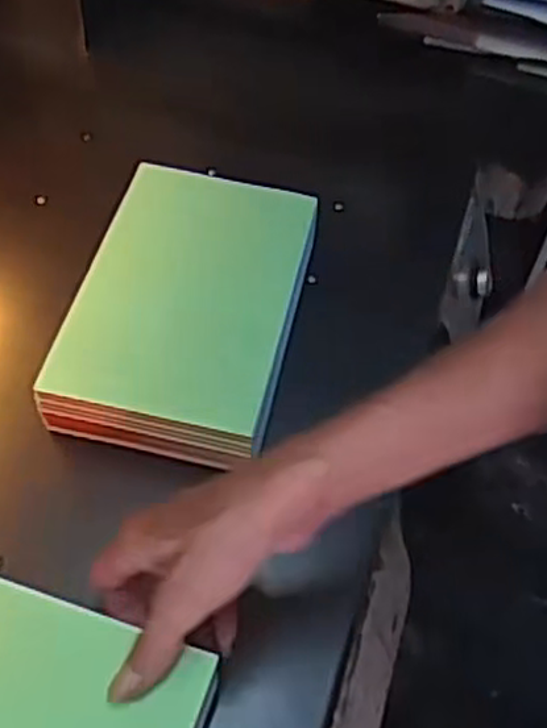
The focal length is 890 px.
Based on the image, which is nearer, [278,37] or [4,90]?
[4,90]

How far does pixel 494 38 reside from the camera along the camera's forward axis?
0.870 m

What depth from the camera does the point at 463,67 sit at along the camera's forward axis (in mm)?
895

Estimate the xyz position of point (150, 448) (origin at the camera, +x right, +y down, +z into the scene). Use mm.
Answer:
(-80, 54, 597)

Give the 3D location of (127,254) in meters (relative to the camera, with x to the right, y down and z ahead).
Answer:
(-0.105, -0.080, 0.637)

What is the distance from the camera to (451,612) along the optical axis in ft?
4.549

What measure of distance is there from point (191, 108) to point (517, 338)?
549mm

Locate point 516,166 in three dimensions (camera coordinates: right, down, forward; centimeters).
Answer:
(23.0, -18.7, 81.9)

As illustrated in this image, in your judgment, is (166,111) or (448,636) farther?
(448,636)

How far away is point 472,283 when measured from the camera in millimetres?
808

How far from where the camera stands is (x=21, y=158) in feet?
2.519

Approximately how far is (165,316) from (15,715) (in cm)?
25.5

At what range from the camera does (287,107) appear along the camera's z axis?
895 mm

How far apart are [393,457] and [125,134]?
50.6 centimetres

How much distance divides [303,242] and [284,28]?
37.3 centimetres

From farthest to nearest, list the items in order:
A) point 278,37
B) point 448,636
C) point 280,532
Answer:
1. point 448,636
2. point 278,37
3. point 280,532

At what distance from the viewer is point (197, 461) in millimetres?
598

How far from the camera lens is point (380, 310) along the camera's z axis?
0.755 m

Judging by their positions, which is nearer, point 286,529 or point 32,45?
point 286,529

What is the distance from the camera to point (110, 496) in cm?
60.3

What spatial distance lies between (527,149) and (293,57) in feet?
0.862

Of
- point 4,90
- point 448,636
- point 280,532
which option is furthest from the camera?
point 448,636

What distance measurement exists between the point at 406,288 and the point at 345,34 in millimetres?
301
